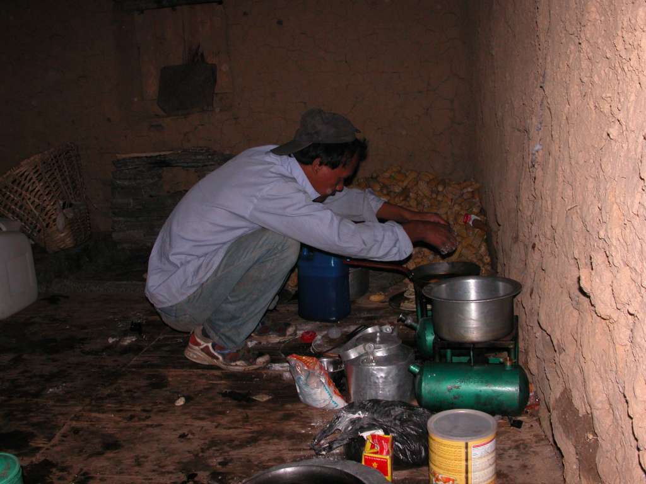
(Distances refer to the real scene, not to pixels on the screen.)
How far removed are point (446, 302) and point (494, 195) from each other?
5.00ft

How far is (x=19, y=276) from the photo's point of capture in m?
4.52

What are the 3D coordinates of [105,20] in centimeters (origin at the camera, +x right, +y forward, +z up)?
(-187, 560, 191)

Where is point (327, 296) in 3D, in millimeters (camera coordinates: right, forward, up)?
(25, 3889, -327)

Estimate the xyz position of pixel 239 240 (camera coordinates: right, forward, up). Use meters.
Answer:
(-0.43, 3.30, 0.01)

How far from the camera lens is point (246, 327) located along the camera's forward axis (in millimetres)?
3395

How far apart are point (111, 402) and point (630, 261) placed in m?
2.36

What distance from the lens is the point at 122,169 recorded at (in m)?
5.66

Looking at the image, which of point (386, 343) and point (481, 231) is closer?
point (386, 343)

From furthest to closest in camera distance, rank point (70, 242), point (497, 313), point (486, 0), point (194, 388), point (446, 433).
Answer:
point (70, 242) → point (486, 0) → point (194, 388) → point (497, 313) → point (446, 433)

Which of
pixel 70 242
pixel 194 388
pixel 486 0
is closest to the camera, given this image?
pixel 194 388

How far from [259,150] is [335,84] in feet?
7.19

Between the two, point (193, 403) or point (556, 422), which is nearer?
point (556, 422)

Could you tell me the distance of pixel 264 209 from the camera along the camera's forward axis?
3115 millimetres

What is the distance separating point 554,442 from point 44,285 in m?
3.91

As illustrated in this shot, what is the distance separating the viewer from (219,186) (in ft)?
10.5

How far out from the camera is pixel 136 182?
566cm

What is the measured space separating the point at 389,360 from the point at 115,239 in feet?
11.8

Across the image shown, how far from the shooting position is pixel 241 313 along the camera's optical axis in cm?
338

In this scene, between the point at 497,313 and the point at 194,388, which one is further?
the point at 194,388

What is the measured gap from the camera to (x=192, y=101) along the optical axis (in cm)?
560

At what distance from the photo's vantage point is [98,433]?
108 inches

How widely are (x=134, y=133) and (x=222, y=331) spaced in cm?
300
